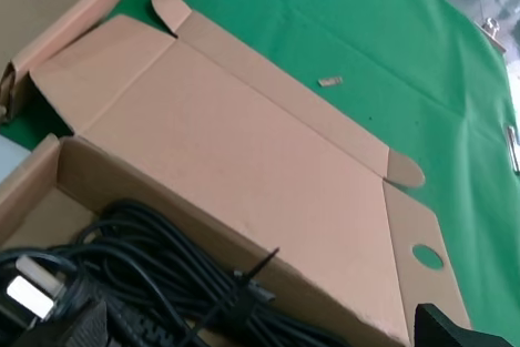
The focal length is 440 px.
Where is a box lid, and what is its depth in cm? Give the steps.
Location: (193, 110)
Opposite edges: (85, 36), (461, 298)
Apparent size = sqrt((461 - 85)**2 + (298 - 36)**2) = 458 px
Physical size ~ 32.6 cm
Depth = focal length * physical size / apparent size = 440 * 32.6 / 458 = 31.3 cm
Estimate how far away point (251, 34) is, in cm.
43.8
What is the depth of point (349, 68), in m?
0.489
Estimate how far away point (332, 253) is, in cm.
28.1
